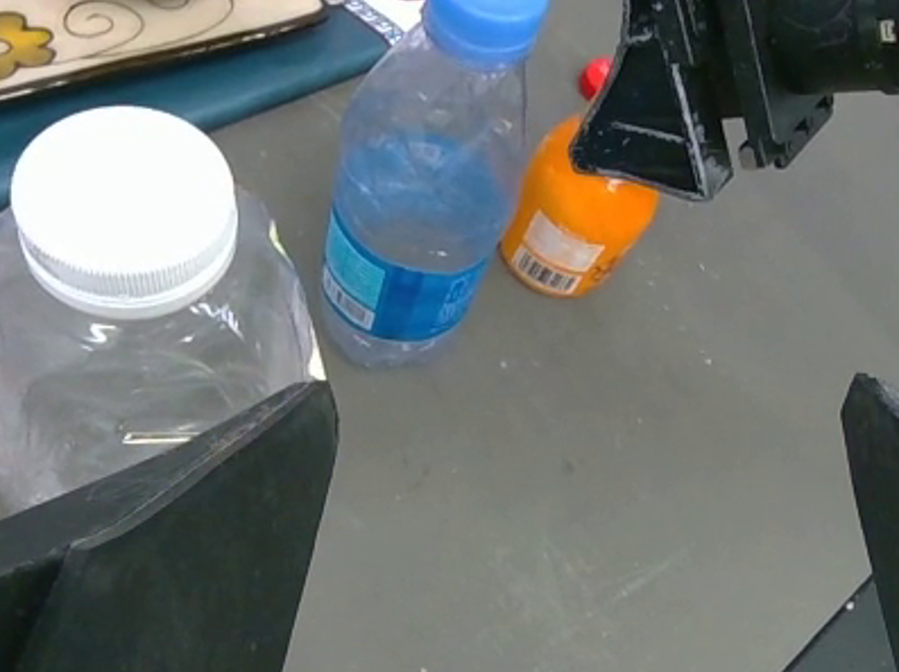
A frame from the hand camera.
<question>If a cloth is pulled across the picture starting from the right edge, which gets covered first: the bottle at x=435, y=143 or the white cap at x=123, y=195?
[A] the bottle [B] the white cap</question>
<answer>[A] the bottle</answer>
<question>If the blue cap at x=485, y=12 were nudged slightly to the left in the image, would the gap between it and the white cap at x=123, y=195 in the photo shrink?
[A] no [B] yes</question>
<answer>[B] yes</answer>
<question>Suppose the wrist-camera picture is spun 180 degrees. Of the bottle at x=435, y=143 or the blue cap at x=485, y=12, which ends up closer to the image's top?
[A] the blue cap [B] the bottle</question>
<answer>[B] the bottle</answer>
